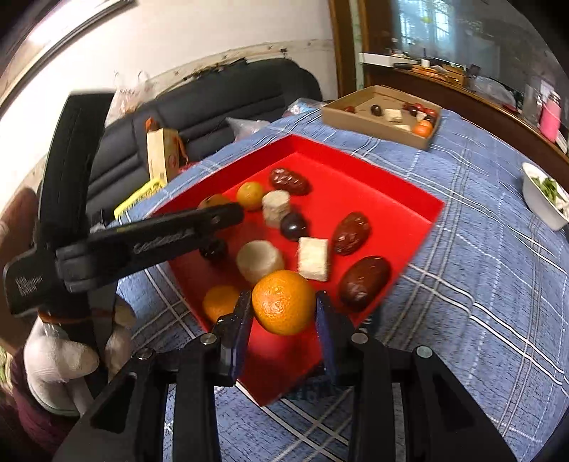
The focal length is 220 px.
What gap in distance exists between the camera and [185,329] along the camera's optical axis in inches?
6.39

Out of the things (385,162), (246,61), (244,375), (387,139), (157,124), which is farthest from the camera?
(246,61)

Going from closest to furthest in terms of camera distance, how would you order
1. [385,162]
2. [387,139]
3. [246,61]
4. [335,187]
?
[335,187]
[385,162]
[387,139]
[246,61]

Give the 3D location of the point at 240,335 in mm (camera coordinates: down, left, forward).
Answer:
(40, 18, 83)

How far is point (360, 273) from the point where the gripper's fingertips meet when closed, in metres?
0.06

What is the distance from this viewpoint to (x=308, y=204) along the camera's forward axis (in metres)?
0.24

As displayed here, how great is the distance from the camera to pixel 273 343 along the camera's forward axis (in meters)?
0.15

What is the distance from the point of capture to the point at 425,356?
6.1 centimetres

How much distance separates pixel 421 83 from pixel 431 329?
0.97 m

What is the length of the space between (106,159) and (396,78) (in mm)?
1447

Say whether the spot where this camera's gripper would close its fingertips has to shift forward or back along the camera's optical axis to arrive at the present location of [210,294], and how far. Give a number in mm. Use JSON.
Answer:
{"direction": "forward", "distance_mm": 24}

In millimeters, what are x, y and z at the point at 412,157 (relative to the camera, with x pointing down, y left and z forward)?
(-125, -197, 275)

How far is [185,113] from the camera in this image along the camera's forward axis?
86.3cm

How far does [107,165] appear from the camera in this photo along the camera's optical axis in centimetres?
77.5

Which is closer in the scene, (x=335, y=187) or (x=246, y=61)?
(x=335, y=187)

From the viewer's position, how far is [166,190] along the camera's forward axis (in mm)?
290

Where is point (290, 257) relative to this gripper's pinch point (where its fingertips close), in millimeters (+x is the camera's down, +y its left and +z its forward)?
(-20, -5, 69)

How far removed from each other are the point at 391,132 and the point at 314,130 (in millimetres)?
140

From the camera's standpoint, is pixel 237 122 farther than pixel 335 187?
Yes

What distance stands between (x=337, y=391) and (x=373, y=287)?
0.08 m

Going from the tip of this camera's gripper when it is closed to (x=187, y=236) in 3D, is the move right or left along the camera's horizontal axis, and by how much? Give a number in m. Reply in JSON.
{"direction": "left", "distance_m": 0.046}

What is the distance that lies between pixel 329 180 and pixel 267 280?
191 mm

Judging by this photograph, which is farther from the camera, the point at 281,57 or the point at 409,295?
the point at 281,57

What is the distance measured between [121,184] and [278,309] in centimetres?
111.6

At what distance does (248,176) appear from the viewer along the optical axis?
0.957 ft

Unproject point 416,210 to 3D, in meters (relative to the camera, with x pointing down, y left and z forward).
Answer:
(-0.032, -0.146, 0.207)

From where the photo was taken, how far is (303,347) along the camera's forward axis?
146 millimetres
